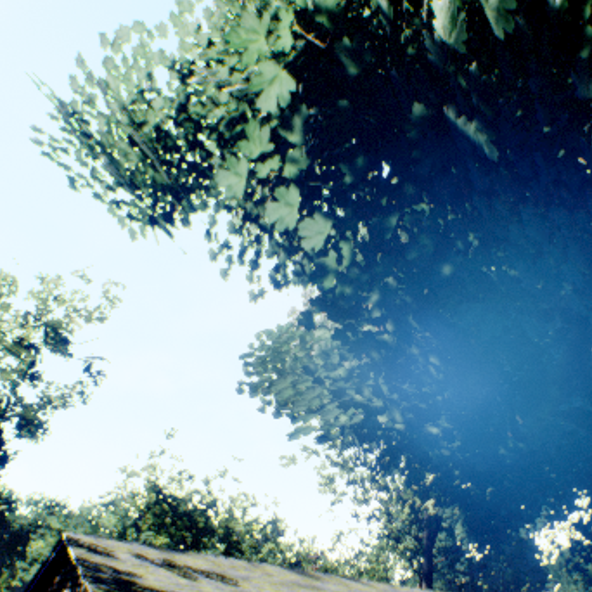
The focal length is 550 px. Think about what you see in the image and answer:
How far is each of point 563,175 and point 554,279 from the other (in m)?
2.14

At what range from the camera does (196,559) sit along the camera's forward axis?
1589 centimetres

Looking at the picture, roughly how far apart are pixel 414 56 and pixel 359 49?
29.5 inches

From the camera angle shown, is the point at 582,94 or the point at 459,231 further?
the point at 459,231

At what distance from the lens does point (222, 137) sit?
511 inches

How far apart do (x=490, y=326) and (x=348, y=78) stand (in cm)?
359

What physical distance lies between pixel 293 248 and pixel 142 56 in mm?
4690

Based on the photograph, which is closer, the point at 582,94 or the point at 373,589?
the point at 582,94

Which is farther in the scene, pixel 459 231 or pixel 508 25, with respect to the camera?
pixel 459 231

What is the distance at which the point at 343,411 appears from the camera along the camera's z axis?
11.6 metres

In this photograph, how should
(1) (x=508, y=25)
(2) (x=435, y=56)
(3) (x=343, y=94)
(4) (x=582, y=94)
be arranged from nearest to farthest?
(1) (x=508, y=25)
(4) (x=582, y=94)
(2) (x=435, y=56)
(3) (x=343, y=94)

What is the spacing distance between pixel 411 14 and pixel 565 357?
602 cm

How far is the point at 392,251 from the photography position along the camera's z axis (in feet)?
35.8

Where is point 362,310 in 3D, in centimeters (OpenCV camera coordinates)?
(121, 29, 978)

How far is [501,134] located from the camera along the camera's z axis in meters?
6.31

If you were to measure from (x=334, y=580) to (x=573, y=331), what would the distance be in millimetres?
13530

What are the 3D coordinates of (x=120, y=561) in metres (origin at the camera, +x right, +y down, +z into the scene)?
(-4.31, 6.62, 13.64)

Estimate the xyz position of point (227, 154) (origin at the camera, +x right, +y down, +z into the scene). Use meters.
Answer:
(-1.43, -3.08, 13.56)

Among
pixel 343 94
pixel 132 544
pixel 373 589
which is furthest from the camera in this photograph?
pixel 373 589

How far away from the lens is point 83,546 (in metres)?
14.4

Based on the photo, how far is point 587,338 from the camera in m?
8.24

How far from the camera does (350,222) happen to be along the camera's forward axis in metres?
7.83

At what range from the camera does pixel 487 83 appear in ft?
15.5
